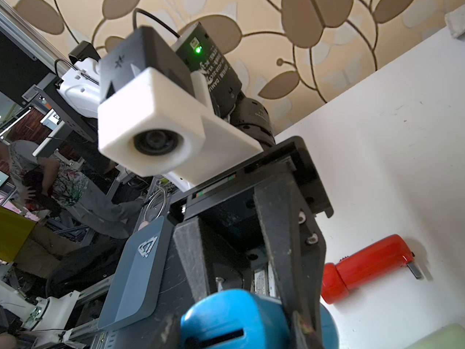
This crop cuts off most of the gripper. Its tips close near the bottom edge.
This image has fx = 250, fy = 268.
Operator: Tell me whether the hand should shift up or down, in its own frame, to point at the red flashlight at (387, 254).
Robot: Down.
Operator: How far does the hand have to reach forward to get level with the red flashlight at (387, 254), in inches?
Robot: 7.0 inches.
